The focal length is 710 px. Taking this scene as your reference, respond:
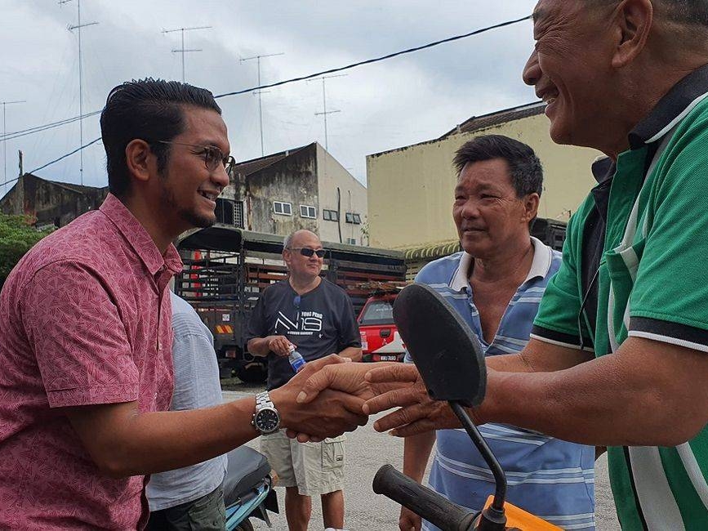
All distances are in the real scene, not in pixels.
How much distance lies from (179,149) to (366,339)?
9.21 meters

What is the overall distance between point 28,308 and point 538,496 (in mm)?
1809

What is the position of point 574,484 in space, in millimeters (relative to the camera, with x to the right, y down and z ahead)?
(794, 787, 2585)

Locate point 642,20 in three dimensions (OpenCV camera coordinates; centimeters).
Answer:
(58, -49, 144)

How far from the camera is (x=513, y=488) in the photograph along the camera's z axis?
256 centimetres

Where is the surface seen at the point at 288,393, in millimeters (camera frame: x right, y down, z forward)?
(-187, 366, 2040)

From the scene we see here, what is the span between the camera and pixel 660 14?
1.44 metres

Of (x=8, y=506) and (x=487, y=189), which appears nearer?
(x=8, y=506)

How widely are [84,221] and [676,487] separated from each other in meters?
1.56

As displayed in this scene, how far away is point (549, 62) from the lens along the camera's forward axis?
5.15 ft

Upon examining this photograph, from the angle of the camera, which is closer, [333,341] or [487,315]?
[487,315]

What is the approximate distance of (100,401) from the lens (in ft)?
5.37

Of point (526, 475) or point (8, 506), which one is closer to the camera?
point (8, 506)

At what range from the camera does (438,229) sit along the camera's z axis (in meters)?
24.1

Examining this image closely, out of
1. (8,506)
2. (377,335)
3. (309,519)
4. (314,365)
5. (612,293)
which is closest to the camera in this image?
(612,293)

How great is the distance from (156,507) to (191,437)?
1.57m

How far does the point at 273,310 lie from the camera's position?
5678 millimetres

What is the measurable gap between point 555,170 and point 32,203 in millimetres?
26503

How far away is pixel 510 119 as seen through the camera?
24900 mm

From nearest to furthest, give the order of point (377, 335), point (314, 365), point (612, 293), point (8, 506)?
point (612, 293) → point (8, 506) → point (314, 365) → point (377, 335)

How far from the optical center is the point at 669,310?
1145 millimetres

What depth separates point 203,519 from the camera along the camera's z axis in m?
3.26

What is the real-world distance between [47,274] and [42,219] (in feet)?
120
